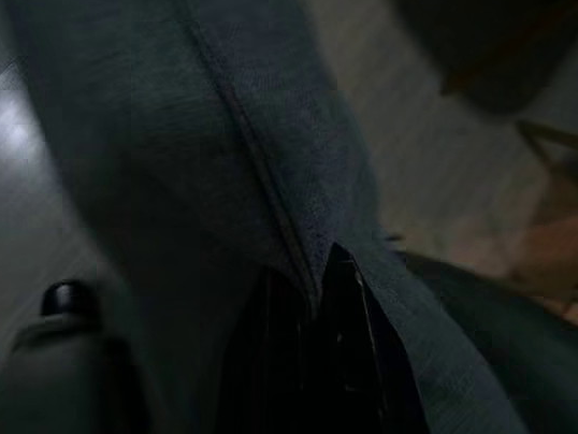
The range from the camera to the grey pillow at (246, 157) is 0.083m.
As the crow flies, the spot at (328, 266) to the grey pillow at (246, 157) is 0.026m.
A string stretched from the spot at (510, 2) to the spot at (203, 4) would measure 0.995m.
The spot at (328, 266) lies at roughly 0.081m from the camera.
A string stretched from the spot at (154, 12) to the spot at (192, 262) would measure 0.061m.
